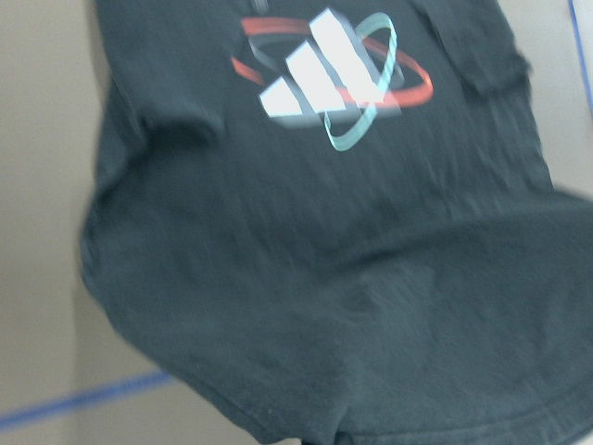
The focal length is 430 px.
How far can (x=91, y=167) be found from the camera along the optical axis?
1.211 ft

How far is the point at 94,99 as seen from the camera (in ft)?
1.222

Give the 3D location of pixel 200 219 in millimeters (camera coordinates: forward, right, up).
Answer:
(387, -87, 5)

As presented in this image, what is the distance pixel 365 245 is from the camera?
1.425ft

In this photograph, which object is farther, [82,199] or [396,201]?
[396,201]

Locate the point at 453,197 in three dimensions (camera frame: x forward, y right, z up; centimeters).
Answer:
(49.8, 18.1, 3.1)

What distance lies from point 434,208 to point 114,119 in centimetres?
33.8

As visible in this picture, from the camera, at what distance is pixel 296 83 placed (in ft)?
1.430

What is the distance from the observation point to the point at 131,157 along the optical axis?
377 mm

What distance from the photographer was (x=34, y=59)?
35.8 centimetres

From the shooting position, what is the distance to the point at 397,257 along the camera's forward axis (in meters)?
0.441

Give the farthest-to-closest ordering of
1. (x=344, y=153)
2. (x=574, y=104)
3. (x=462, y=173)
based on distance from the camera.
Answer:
(x=574, y=104) > (x=462, y=173) > (x=344, y=153)

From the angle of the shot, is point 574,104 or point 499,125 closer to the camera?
point 499,125

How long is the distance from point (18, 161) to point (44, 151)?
0.022 meters

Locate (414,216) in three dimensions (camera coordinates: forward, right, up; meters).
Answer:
(0.467, 0.128, 0.009)

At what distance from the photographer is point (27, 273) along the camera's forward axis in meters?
0.349

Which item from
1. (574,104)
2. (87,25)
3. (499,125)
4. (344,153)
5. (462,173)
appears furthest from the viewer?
(574,104)

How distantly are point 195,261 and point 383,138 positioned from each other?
0.241 metres

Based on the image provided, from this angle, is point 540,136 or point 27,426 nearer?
point 27,426

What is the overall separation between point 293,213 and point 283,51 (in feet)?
0.542

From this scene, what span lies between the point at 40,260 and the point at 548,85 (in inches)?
25.52

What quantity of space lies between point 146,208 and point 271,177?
0.383 feet

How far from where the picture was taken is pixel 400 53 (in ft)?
1.611
